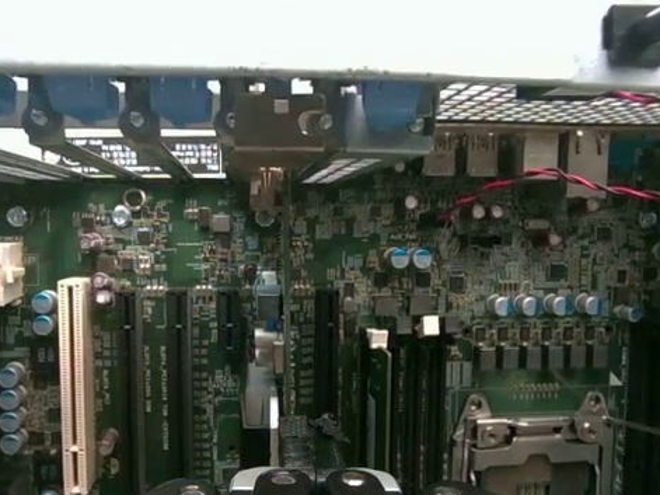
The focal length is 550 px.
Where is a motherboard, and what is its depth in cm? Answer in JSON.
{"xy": [430, 319], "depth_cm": 22.0}
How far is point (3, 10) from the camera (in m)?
0.075
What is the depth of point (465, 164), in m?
0.221
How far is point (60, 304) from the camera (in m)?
0.214
